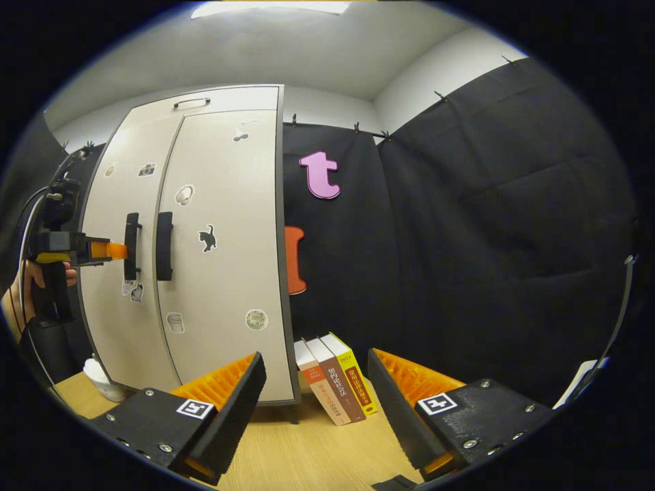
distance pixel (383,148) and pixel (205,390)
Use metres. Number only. 1.297
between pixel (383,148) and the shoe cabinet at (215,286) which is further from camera pixel (383,148)
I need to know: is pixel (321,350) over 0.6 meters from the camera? No
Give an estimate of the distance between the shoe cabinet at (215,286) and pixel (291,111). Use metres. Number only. 1.728
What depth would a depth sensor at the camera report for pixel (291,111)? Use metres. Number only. 1.449
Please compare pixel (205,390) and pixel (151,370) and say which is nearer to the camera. pixel (205,390)
